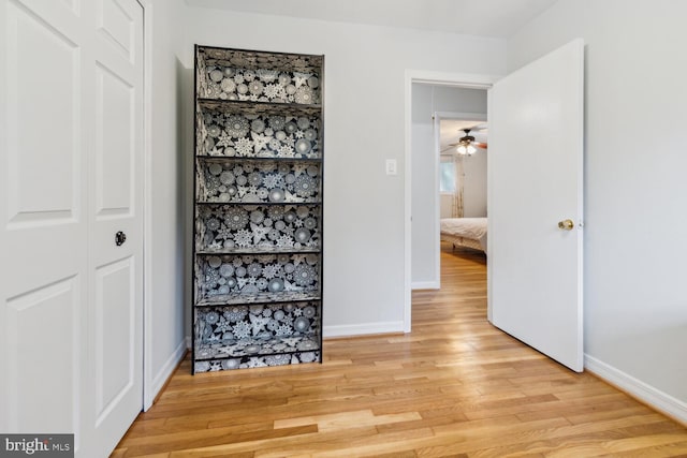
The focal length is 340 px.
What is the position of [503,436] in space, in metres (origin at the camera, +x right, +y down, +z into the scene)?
(0.71, 0.92, 1.51)

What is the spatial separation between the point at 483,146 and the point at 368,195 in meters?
6.86

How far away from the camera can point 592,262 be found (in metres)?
2.08

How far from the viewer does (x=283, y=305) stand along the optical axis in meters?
2.39

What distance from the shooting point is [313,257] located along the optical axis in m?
2.47

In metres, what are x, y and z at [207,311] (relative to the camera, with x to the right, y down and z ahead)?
(-0.92, 0.56, 2.31)

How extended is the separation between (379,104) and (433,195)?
1851 mm

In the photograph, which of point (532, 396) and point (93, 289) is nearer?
point (93, 289)

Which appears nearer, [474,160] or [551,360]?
[551,360]

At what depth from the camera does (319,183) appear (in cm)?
238

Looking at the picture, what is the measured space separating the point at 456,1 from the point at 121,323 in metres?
2.73

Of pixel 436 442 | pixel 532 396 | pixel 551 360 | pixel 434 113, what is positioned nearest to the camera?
pixel 436 442

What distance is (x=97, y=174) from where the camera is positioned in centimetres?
125

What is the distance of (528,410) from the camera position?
5.57 ft

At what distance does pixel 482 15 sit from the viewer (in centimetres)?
249

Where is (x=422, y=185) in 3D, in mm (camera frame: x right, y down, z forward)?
(966, -539, 4164)

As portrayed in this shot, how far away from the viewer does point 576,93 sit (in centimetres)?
204

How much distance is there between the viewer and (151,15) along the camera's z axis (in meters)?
1.67

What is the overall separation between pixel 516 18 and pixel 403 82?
37.2 inches

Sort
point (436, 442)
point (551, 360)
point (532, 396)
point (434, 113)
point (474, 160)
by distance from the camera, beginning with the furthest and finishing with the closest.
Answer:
point (474, 160)
point (434, 113)
point (551, 360)
point (532, 396)
point (436, 442)

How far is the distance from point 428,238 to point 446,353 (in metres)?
1.96

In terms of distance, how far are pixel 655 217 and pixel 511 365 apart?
116 centimetres

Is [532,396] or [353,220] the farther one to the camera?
[353,220]
